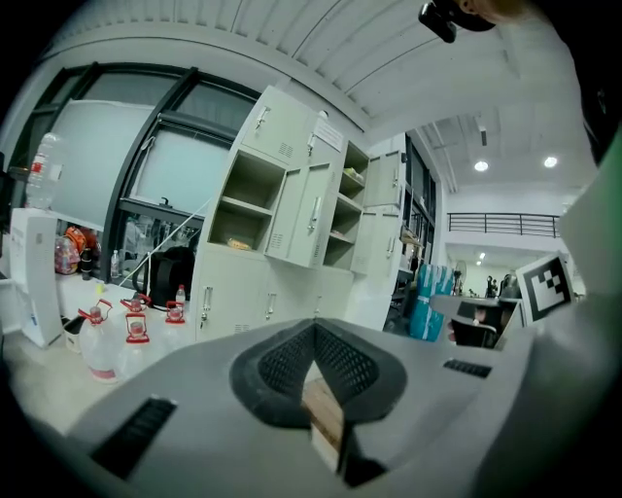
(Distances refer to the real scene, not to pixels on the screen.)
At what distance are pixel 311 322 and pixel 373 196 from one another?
3.342 feet

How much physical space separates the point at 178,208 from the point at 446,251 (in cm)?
749.2

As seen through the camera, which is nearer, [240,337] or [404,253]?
[240,337]

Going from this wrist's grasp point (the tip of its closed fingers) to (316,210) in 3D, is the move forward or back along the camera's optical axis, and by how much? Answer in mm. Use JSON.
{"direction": "forward", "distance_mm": 418}

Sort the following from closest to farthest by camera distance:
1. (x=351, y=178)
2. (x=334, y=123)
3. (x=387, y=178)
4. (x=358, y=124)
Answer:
1. (x=387, y=178)
2. (x=351, y=178)
3. (x=334, y=123)
4. (x=358, y=124)

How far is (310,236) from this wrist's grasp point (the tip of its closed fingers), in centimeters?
41.9

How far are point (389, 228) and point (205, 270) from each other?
1.019 metres

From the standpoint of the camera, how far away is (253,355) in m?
0.059

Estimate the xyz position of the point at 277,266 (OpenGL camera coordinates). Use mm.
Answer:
(-159, -92, -683)

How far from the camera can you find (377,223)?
0.919 meters

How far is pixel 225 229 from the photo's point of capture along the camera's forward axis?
0.893 meters

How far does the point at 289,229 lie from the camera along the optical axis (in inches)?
23.38

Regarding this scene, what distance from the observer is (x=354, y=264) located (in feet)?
3.192

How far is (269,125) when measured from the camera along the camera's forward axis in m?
0.592

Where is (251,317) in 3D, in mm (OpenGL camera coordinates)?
(-282, -335, -625)

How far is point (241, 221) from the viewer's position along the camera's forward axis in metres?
0.943

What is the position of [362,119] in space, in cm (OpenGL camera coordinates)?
(64.6, 161.9, -145.2)

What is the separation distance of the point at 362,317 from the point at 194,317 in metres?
1.023

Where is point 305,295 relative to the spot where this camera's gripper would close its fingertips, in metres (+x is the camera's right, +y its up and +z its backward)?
(-0.037, -0.213, -0.671)

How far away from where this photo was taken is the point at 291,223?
1.950ft

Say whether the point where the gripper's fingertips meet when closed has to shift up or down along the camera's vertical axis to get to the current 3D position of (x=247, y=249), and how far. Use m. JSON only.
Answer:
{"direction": "up", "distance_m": 0.041}

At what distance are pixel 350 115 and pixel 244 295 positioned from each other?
214.4cm

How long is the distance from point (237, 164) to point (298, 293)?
76.4 cm

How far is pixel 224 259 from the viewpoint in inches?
21.70

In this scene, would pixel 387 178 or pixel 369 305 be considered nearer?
pixel 387 178

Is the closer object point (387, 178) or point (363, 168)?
point (387, 178)

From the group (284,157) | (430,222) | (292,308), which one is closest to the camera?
(284,157)
